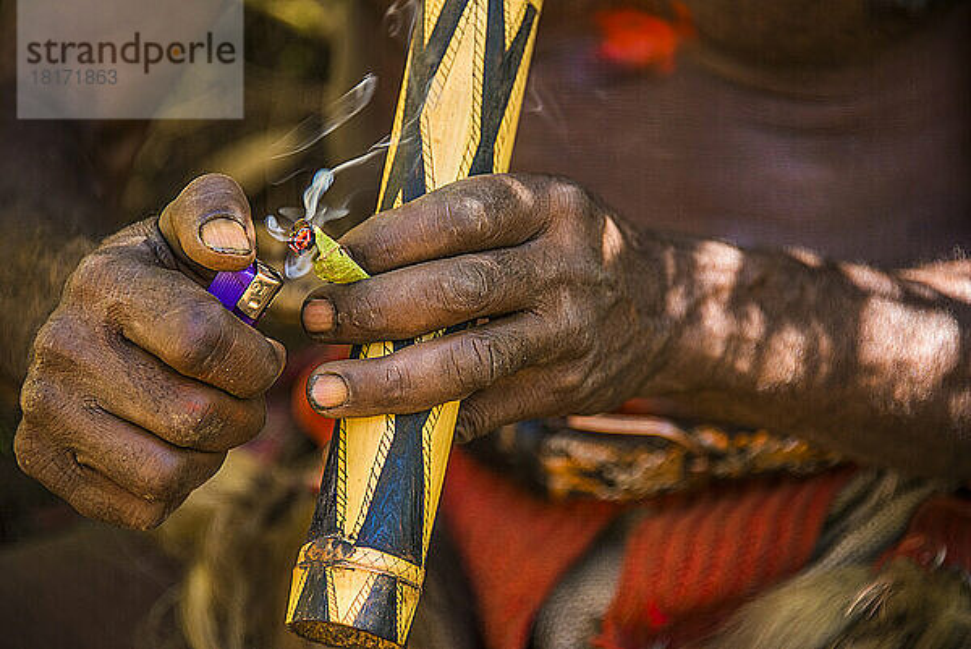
Prompt: What distance separates the purple lighter located at (248, 290) from the camera?
Response: 0.552m

Prompt: How far does the spot at (814, 352) lie from the point of view of this shot?
Response: 0.673m

Prompt: Along the viewing direction, how far away is the spot at (47, 411)?
Response: 0.577m

